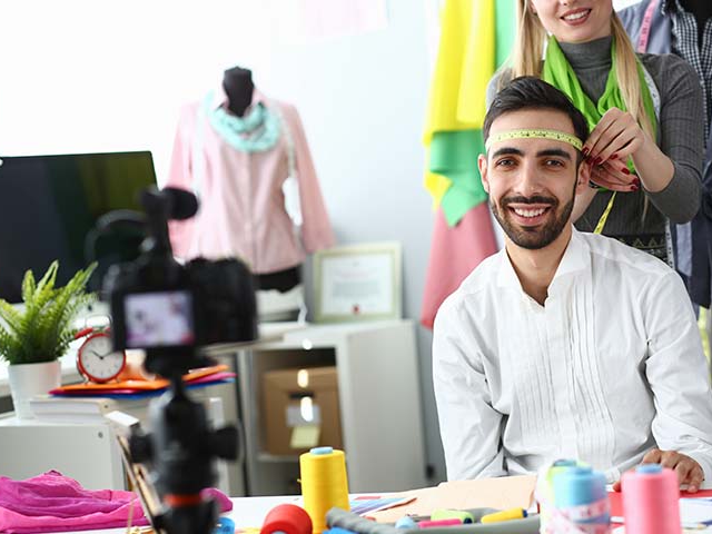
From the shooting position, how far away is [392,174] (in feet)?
13.8

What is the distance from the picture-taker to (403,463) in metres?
3.98

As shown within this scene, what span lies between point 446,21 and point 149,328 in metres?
2.81

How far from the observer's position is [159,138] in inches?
164

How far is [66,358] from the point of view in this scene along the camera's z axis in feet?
10.8

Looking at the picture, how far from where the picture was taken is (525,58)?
234 cm

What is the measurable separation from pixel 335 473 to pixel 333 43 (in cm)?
301

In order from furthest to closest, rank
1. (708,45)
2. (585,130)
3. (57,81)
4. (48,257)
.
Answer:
(57,81) → (48,257) → (708,45) → (585,130)

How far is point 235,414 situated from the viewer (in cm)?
387

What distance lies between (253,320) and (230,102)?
9.56ft

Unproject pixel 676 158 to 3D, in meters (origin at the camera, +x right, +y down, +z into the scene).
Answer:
(0.67, -0.23, 2.24)

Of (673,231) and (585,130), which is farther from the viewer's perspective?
(673,231)

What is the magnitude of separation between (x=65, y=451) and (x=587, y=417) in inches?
53.2

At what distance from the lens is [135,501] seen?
1.57 metres

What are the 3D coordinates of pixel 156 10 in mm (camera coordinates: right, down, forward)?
(-775, -996, 4205)

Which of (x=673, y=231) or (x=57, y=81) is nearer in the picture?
(x=673, y=231)

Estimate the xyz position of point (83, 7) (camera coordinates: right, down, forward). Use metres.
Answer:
(-1.01, -0.96, 4.02)

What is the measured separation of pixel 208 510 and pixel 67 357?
2.43 meters

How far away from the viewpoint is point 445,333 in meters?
1.91

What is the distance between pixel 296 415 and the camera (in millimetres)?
3797

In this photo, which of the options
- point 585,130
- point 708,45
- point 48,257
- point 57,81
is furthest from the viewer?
point 57,81

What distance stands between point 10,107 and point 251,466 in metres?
1.53

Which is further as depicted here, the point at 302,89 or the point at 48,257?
the point at 302,89
